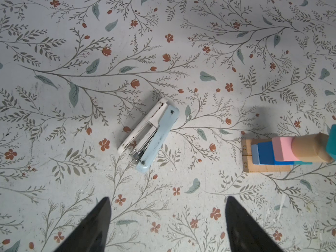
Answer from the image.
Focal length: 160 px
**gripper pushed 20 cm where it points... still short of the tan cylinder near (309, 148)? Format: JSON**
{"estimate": false}

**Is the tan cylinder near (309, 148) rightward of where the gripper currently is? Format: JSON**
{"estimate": true}

